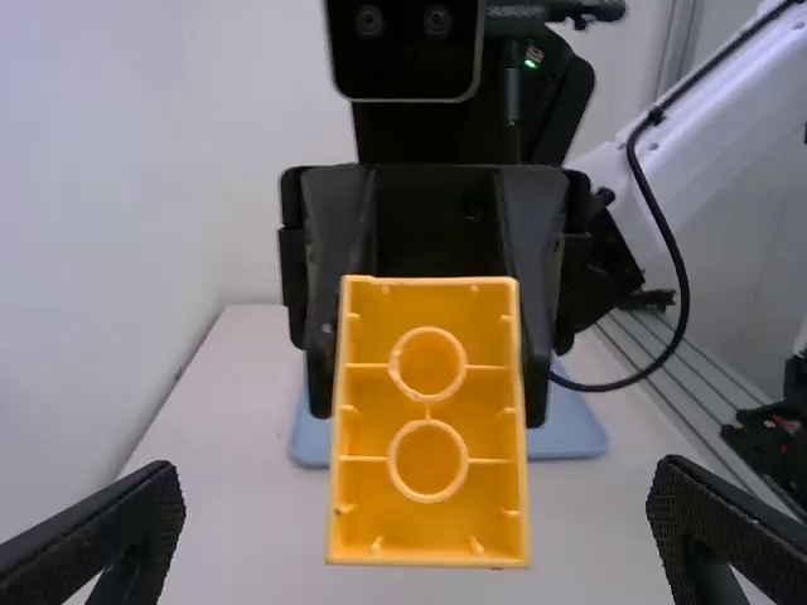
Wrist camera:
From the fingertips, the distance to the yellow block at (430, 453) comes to 1.6 cm.
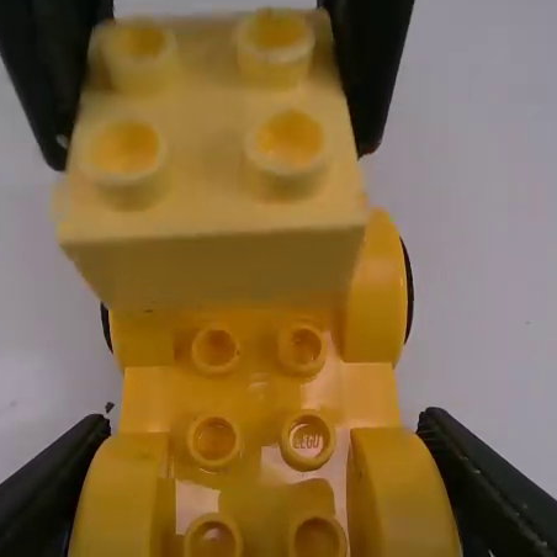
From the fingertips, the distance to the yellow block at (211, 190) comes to 5.9 cm.
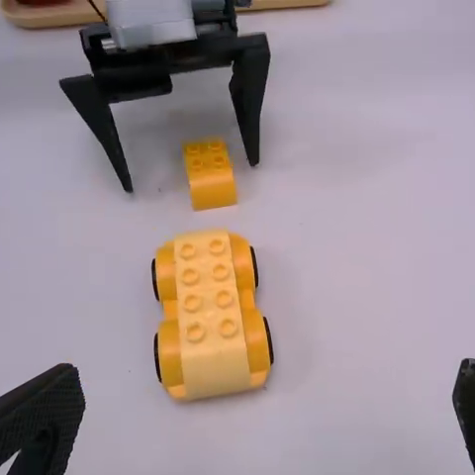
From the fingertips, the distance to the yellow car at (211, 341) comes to 9.8 cm.
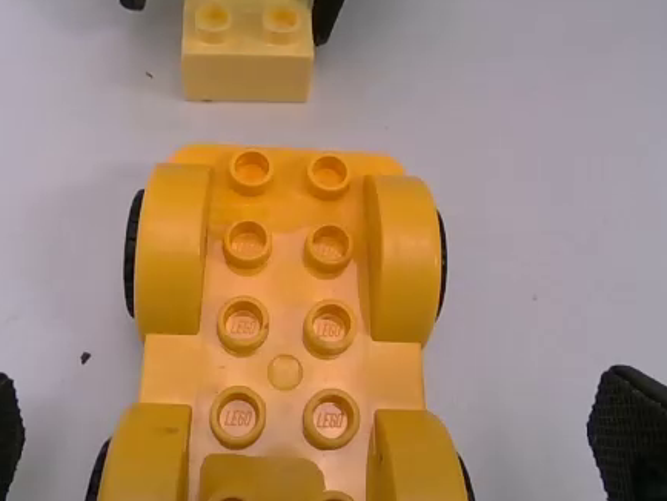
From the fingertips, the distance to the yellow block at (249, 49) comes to 8.5 cm.
